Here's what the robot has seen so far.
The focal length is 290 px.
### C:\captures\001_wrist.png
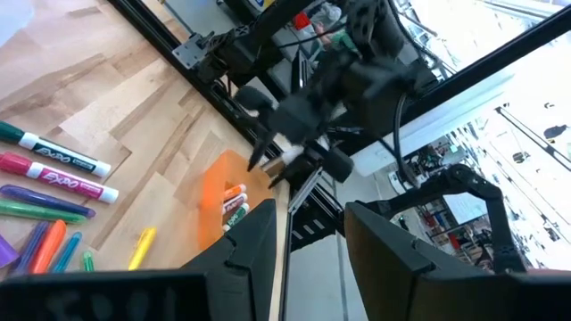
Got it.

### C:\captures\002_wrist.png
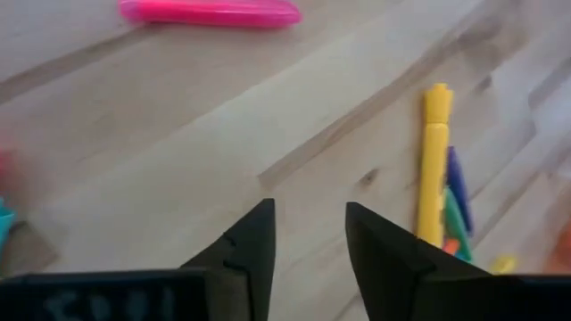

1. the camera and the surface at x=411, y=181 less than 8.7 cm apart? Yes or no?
No
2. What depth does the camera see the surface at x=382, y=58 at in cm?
19.0 cm
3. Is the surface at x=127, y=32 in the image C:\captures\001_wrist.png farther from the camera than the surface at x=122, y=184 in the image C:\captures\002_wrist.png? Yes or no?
Yes
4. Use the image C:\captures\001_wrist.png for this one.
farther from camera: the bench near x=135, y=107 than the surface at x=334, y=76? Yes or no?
Yes
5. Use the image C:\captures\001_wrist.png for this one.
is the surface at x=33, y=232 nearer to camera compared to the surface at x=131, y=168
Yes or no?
Yes
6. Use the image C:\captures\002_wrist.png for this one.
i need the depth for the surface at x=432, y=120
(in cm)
21.1 cm
